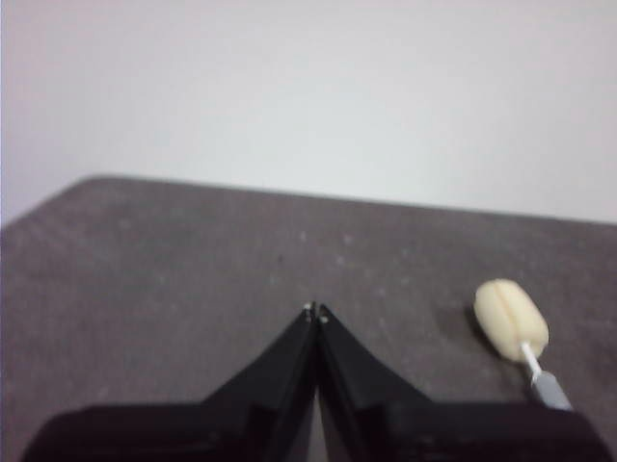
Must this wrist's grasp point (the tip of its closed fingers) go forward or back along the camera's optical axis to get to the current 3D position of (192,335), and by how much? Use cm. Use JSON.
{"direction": "forward", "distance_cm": 26.1}

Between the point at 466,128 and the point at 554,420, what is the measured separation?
74.7 centimetres

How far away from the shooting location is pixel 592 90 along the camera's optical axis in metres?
0.718

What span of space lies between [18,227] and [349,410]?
0.588 meters

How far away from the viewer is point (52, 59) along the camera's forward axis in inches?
26.81

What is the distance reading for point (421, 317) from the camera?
1.496ft

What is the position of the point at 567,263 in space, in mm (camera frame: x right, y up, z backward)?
(362, -45, -634)

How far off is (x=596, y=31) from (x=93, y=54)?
78.0 centimetres

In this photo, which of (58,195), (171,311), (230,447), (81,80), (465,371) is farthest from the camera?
(81,80)

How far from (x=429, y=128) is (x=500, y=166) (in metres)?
0.148

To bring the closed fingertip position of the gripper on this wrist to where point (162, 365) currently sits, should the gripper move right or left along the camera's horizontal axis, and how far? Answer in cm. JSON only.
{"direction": "left", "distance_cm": 12.2}

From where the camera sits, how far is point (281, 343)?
104mm

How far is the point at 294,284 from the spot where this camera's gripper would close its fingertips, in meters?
0.365

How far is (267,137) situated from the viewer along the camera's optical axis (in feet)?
2.417

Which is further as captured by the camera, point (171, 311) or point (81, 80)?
point (81, 80)

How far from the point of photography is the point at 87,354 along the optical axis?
34.8cm

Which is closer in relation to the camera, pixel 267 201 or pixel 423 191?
pixel 267 201

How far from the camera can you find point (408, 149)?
2.467ft

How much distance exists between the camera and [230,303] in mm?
437

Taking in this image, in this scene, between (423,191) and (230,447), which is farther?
(423,191)

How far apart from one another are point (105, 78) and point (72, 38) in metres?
0.070

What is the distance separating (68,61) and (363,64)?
459mm

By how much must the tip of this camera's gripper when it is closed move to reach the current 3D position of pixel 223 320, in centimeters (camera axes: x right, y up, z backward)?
(-8.8, -5.3, -28.8)

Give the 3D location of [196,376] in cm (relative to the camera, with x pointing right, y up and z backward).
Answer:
(-9.2, -11.2, -33.9)

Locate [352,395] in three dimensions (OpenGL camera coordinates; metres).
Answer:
(0.007, -0.030, -0.081)

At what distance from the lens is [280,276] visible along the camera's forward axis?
19.63 inches

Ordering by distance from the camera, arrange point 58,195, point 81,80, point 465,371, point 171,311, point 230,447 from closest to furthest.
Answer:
point 230,447
point 465,371
point 171,311
point 58,195
point 81,80
